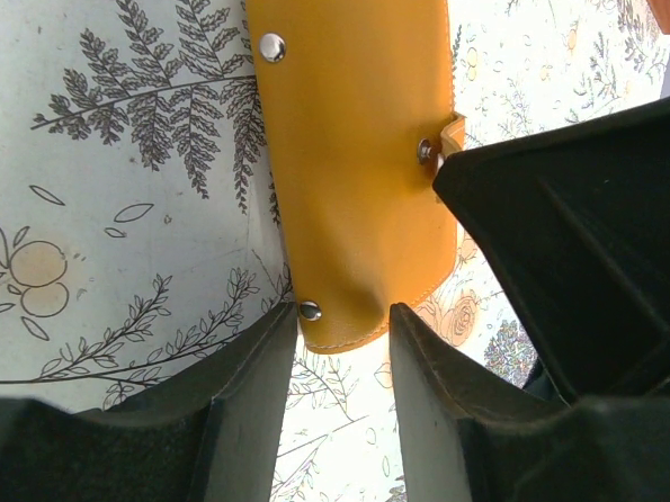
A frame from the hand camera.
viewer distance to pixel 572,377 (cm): 10
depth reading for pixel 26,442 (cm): 3
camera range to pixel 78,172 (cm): 10
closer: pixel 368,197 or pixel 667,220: pixel 667,220
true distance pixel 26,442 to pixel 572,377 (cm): 9
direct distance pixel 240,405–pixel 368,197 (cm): 8
